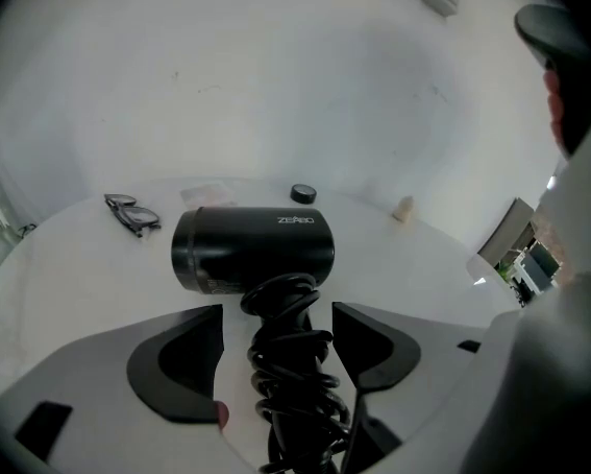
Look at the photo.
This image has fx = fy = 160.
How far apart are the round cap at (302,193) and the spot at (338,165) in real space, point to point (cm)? 14.4 cm
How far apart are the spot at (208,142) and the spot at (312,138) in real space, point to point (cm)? 28.6 cm
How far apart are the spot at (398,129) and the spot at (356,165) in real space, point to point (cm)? 15.3 cm
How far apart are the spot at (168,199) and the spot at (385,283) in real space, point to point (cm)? 50.8 cm
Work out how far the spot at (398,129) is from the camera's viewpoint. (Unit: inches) 13.0 in
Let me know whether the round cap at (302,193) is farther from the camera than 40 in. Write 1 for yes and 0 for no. 0
